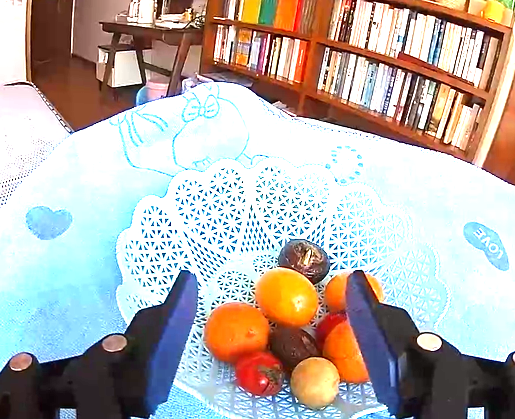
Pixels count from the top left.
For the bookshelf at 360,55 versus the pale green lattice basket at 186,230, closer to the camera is the pale green lattice basket.
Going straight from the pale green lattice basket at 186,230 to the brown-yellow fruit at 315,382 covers 150 millimeters.
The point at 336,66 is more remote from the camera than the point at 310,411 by 1259 millimeters.
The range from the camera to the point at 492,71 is 935 millimeters.
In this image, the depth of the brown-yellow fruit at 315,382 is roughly 151 millimeters.
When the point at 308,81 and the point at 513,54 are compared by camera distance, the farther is the point at 308,81.
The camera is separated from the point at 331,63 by 1412 millimeters.
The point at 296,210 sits 291 millimeters from the camera.
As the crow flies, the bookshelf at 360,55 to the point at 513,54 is 691 millimeters.
